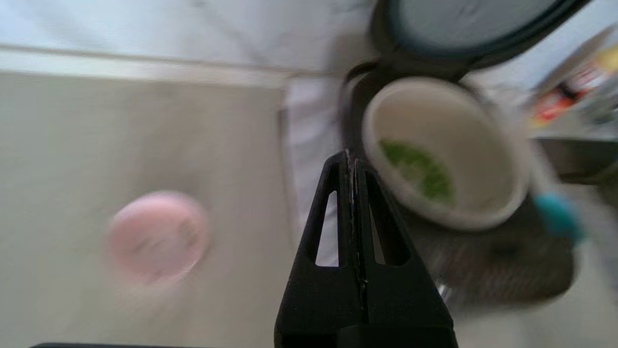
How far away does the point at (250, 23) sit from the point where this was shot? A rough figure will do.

60 centimeters

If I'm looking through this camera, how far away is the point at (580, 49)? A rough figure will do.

77 centimeters

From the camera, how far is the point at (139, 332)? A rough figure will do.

41 centimeters

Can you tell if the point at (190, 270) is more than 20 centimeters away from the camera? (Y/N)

Y

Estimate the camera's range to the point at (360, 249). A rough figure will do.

9 centimeters

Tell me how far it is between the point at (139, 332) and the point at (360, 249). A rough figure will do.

43 centimeters

